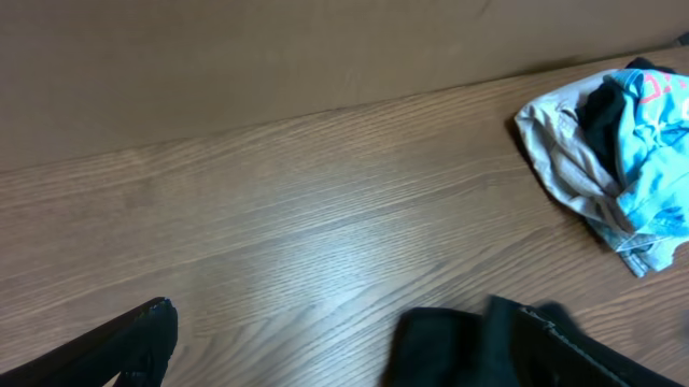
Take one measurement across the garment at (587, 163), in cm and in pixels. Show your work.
Actual size ~ 24.7 cm
Endpoints: (562, 88), (617, 251)
Size in pixels = sqrt((617 - 562)**2 + (251 - 88)**2) = 172 px
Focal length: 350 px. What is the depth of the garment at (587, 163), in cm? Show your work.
Distance from the camera = focal length * actual size / size in pixels = 350 * 24.7 / 172 = 50.3 cm
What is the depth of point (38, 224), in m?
0.40
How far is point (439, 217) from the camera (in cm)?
49.0
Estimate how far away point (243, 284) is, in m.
0.42
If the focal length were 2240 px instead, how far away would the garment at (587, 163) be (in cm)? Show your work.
Distance from the camera = focal length * actual size / size in pixels = 2240 * 24.7 / 172 = 321.7 cm
